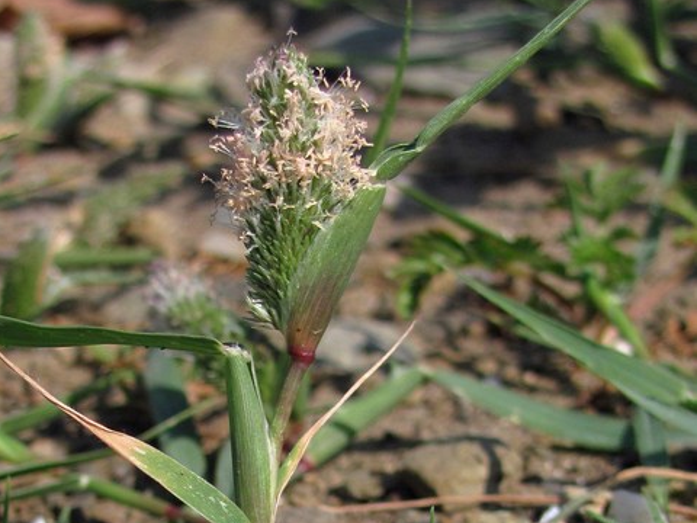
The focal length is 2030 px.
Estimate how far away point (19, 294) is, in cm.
25.1
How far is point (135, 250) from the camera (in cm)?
28.6
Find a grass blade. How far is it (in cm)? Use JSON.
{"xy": [504, 69], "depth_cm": 16.5}
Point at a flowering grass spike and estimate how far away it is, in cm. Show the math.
Pixel: (295, 191)
Endpoints: (292, 353), (295, 48)
Apparent size = sqrt((295 - 292)^2 + (353 - 48)^2) = 305 px
Actual size: about 2.4 cm
Depth = focal length * actual size / apparent size = 2030 * 2.4 / 305 = 16.0 cm
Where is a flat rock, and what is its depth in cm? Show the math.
Pixel: (452, 467)
Endpoints: (401, 469), (498, 465)
Apparent size = sqrt((498 - 401)^2 + (469 - 465)^2) = 97 px
Actual size: about 1.1 cm
Depth = focal length * actual size / apparent size = 2030 * 1.1 / 97 = 23.0 cm
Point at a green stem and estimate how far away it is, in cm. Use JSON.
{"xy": [288, 400], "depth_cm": 17.0}
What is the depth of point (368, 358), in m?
0.256
